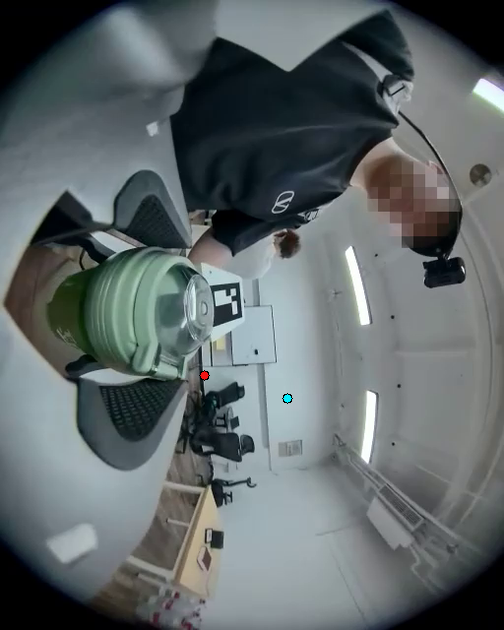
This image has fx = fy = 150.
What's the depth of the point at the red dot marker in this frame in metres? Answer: 3.1 metres, roughly.
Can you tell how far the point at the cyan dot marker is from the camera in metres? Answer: I'd say 3.0 metres.
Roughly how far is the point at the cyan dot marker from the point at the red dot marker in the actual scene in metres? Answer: I'd say 1.9 metres.
